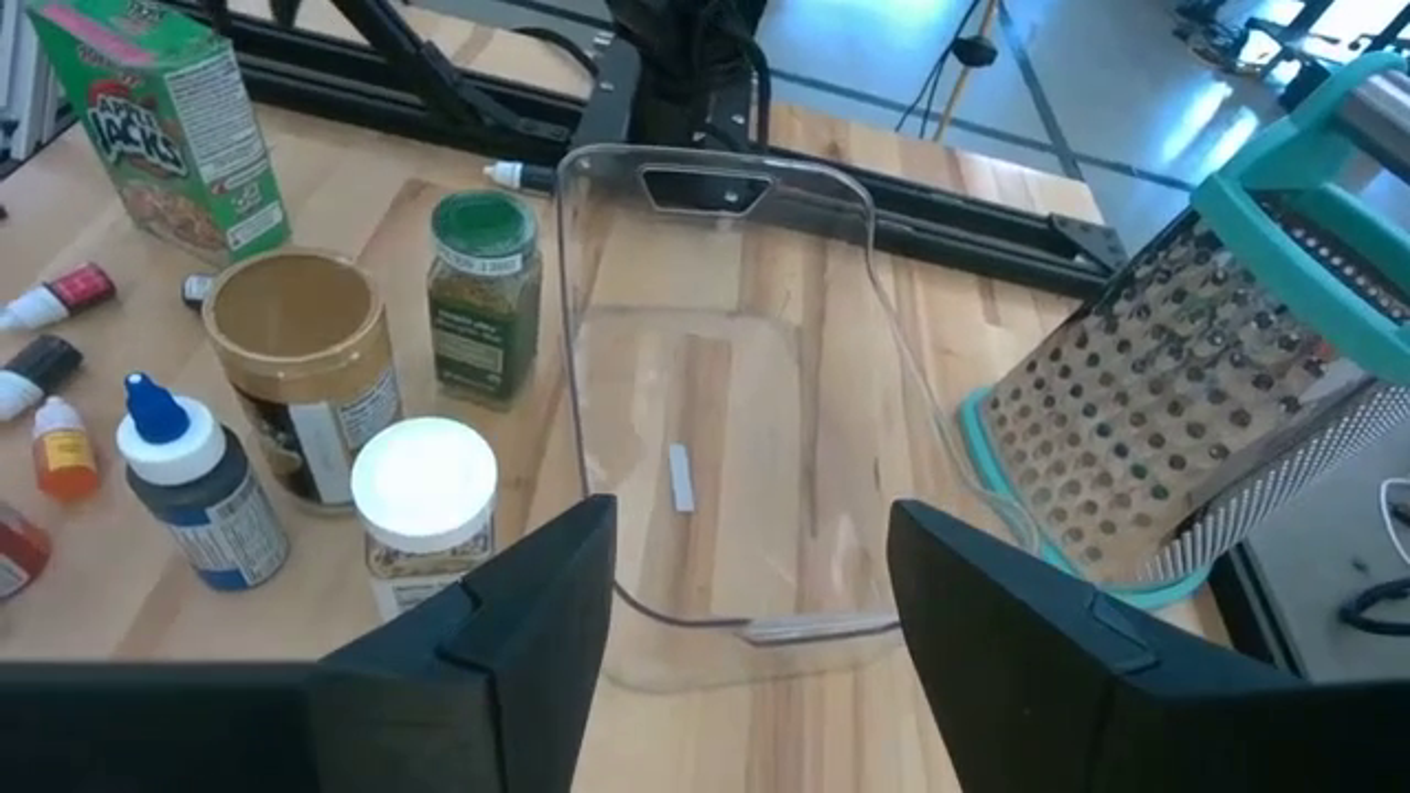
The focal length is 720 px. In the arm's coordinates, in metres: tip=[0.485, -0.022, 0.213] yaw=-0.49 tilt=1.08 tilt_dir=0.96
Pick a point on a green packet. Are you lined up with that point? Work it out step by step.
Green packet: at (144, 64)
Going straight down, the gripper lands: below the image
Offset right in the image: about -0.239 m
Offset up in the image: about 0.255 m
Image right, in the arm's axes = (cos(yaw), sin(yaw)) = (cos(-0.49), sin(-0.49)) = (0.882, -0.471)
Image up, in the arm's axes = (-sin(yaw), cos(yaw)) = (0.471, 0.882)
Move = offset right * image right + offset up * image up = -0.239 * (0.882, -0.471) + 0.255 * (0.471, 0.882) = (-0.091, 0.337) m
Goal = tip + move = (0.485, -0.022) + (-0.091, 0.337) = (0.394, 0.315) m
Distance to move = sqrt((-0.091)^2 + 0.337^2) = 0.349 m
Lined up (within 0.02 m)? 0.349 >= 0.02, so no
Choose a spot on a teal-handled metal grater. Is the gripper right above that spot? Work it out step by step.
Teal-handled metal grater: at (1217, 382)
Going straight down, the gripper lands: below the image
Offset right in the image: about 0.238 m
Offset up in the image: about 0.149 m
Image right, in the arm's axes = (cos(yaw), sin(yaw)) = (cos(-0.49), sin(-0.49)) = (0.882, -0.471)
Image up, in the arm's axes = (-sin(yaw), cos(yaw)) = (0.471, 0.882)
Move = offset right * image right + offset up * image up = 0.238 * (0.882, -0.471) + 0.149 * (0.471, 0.882) = (0.280, 0.019) m
Goal = tip + move = (0.485, -0.022) + (0.280, 0.019) = (0.765, -0.003) m
Distance to move = sqrt(0.280^2 + 0.019^2) = 0.281 m
Lined up (within 0.02 m)? 0.281 >= 0.02, so no
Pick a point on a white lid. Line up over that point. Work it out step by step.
White lid: at (424, 465)
Going straight down, the gripper lands: below the image
Offset right in the image: about -0.078 m
Offset up in the image: about 0.078 m
Image right, in the arm's axes = (cos(yaw), sin(yaw)) = (cos(-0.49), sin(-0.49)) = (0.882, -0.471)
Image up, in the arm's axes = (-sin(yaw), cos(yaw)) = (0.471, 0.882)
Move = offset right * image right + offset up * image up = -0.078 * (0.882, -0.471) + 0.078 * (0.471, 0.882) = (-0.032, 0.106) m
Goal = tip + move = (0.485, -0.022) + (-0.032, 0.106) = (0.453, 0.084) m
Distance to move = sqrt((-0.032)^2 + 0.106^2) = 0.111 m
Lined up to begin with (within 0.02 m)? 0.111 >= 0.02, so no
